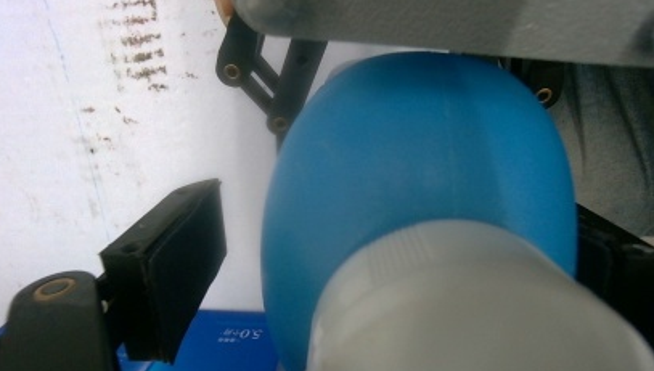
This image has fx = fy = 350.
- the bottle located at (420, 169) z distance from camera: 0.077 metres
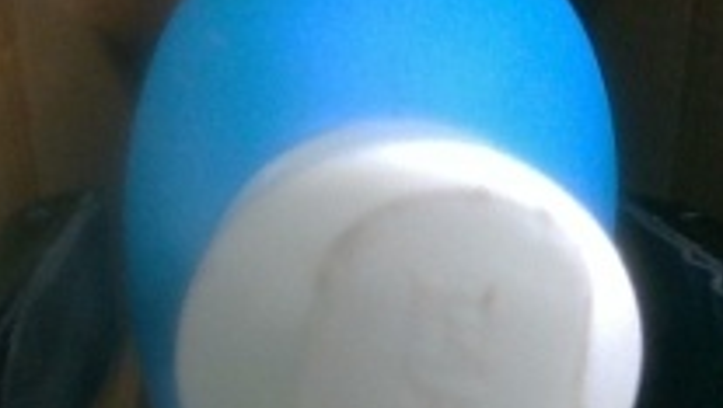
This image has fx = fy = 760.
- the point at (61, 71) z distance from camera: 0.100 metres
